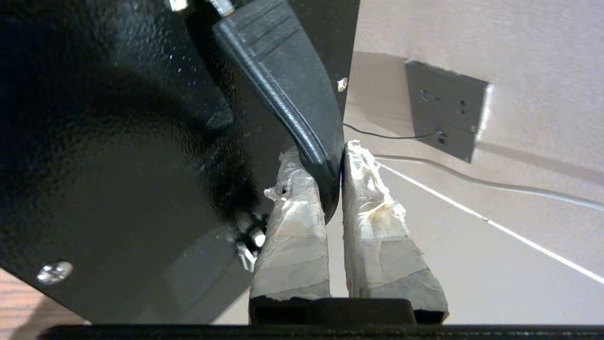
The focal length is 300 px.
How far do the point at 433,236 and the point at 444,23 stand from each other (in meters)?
0.472

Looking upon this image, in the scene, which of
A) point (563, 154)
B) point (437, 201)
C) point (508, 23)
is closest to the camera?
point (508, 23)

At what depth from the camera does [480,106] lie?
0.329m

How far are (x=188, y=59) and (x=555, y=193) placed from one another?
47.2 cm

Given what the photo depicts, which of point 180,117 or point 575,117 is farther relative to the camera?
point 575,117

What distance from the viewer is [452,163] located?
48.5cm

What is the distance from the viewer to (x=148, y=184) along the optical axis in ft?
0.339

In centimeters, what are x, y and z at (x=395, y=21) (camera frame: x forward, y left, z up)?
(28.8, -9.1, 14.5)

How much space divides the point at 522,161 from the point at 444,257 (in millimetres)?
297

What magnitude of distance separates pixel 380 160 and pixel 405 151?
11.0cm

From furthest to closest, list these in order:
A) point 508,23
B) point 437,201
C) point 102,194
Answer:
point 437,201
point 508,23
point 102,194

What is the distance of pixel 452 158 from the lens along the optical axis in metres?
0.469

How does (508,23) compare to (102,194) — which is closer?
(102,194)

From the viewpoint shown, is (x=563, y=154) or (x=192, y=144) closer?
(x=192, y=144)

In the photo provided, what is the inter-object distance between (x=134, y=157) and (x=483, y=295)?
63.9 cm

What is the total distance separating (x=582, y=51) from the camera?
216 millimetres

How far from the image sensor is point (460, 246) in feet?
1.938

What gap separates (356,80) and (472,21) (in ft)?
0.620

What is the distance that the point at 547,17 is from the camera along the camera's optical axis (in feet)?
0.683

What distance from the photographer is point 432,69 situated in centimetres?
31.8

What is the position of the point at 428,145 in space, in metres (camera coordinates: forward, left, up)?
(0.473, -0.200, 0.042)

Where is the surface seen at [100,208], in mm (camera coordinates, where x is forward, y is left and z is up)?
(94, 63, -11)

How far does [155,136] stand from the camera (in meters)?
0.097
